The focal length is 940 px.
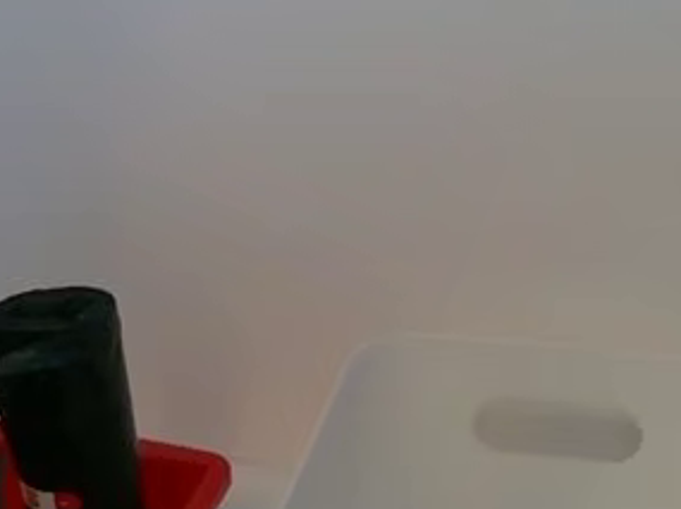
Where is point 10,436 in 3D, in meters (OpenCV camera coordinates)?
(-0.119, 0.066, 0.349)

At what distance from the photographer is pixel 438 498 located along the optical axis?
45.5 centimetres

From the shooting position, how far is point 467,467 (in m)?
0.45

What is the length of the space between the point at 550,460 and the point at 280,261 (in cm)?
16.8

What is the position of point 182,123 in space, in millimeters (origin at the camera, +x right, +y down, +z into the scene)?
(-77, -65, 472)

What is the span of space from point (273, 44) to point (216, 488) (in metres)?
0.20

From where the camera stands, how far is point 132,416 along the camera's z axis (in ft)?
1.22

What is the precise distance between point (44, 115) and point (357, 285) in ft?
0.59

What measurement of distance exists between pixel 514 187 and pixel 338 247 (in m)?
0.10

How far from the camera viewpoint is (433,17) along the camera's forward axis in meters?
0.42

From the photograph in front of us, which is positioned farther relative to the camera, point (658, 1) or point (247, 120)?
point (247, 120)

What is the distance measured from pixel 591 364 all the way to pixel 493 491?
0.08 metres

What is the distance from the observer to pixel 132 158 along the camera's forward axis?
48.7 cm

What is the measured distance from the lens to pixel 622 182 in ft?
1.41

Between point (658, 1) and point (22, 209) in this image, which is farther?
point (22, 209)

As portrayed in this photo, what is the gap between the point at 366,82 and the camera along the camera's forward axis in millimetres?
442

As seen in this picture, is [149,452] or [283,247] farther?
[283,247]

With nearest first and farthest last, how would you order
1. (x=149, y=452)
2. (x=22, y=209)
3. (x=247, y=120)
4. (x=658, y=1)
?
(x=658, y=1) → (x=149, y=452) → (x=247, y=120) → (x=22, y=209)

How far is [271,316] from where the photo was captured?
50.2 cm

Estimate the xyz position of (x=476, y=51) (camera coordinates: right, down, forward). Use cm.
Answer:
(6.2, -9.2, 42.5)

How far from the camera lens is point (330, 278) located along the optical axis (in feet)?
1.59

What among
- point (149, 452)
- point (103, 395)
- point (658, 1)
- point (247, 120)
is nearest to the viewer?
point (103, 395)

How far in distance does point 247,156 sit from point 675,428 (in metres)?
0.24
